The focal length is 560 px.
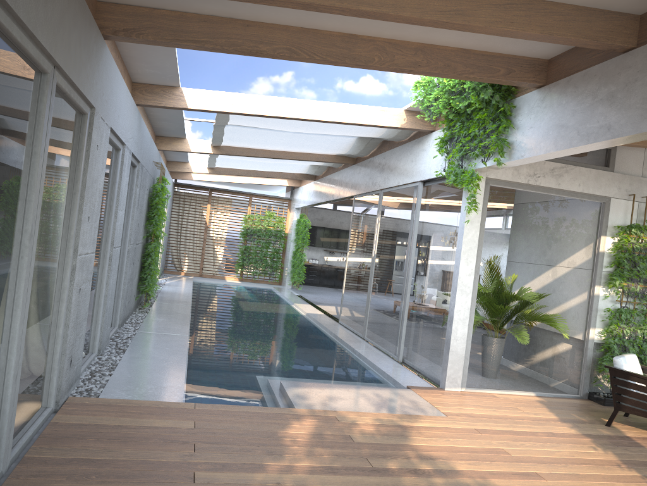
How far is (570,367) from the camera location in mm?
7290

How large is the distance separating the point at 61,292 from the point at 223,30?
8.48 ft

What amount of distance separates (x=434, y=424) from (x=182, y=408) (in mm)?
2359

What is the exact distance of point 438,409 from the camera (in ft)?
19.5

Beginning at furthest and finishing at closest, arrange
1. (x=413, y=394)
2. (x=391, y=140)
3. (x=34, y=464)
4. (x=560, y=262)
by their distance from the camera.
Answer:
1. (x=391, y=140)
2. (x=560, y=262)
3. (x=413, y=394)
4. (x=34, y=464)

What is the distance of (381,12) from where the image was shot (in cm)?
395

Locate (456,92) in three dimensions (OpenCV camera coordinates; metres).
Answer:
(1.53, -1.72, 6.43)

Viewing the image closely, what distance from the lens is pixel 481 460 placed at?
456 cm

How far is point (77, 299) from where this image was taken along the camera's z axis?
15.8 ft

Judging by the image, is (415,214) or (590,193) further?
(415,214)

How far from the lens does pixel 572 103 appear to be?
508 centimetres

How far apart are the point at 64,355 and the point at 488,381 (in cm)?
493

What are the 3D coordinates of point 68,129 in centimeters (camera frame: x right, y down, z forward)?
(-186, -83, 410)

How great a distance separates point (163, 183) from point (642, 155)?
8.20 metres

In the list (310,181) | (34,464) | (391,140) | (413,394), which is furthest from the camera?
(310,181)

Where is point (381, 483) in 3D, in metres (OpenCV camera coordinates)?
(0.40, 1.66, 3.87)

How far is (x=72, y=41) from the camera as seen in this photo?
3633 millimetres

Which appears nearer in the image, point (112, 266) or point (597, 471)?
point (597, 471)

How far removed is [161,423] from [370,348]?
520cm

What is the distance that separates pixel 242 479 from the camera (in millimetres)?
3661

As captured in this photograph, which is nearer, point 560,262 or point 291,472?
point 291,472

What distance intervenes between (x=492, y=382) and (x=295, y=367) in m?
2.55

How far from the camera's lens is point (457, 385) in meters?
6.88
